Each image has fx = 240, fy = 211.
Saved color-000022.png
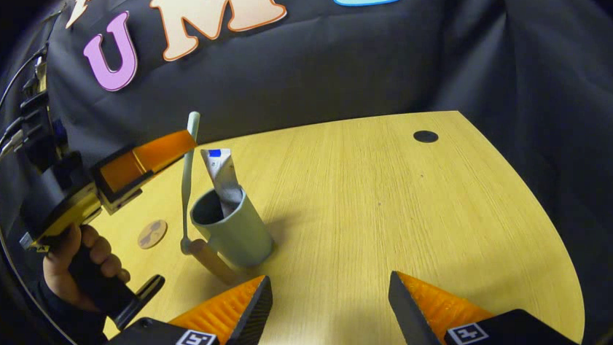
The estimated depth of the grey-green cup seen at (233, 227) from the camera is 25.7 cm.
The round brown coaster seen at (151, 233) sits 40.5 cm from the camera.
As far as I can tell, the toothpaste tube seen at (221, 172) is 26.1 cm from the camera.
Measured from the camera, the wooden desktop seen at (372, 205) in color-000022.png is 34.2 cm away.
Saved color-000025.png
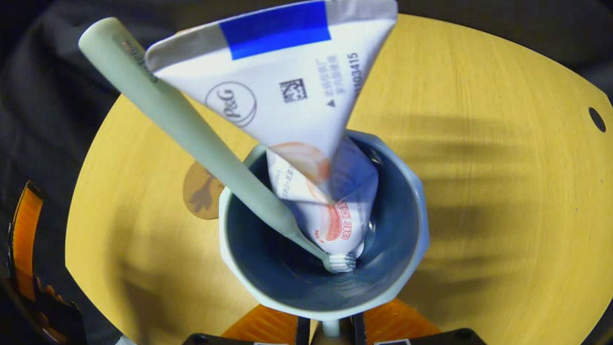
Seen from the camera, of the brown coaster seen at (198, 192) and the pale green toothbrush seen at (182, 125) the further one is the brown coaster.
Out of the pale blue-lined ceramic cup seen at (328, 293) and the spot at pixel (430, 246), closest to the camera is the pale blue-lined ceramic cup seen at (328, 293).
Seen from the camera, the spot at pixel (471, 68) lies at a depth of 23.7 cm.
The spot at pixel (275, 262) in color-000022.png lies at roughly 29.5 cm from the camera.
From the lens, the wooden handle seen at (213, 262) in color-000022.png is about 23.3 cm away.
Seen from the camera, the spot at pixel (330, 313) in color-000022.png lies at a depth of 21.5 cm.
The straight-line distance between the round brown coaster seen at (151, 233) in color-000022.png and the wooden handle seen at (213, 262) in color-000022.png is 28.6 cm.
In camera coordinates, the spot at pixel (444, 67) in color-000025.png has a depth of 24.7 cm.
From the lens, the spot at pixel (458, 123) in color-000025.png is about 21.6 cm away.
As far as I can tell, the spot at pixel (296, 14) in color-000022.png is 44.4 cm from the camera.
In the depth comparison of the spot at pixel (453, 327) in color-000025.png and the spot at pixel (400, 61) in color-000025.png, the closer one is the spot at pixel (453, 327) in color-000025.png.
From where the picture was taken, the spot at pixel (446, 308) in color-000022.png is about 8.3 cm away.
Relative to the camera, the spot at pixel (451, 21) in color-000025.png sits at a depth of 27.6 cm.
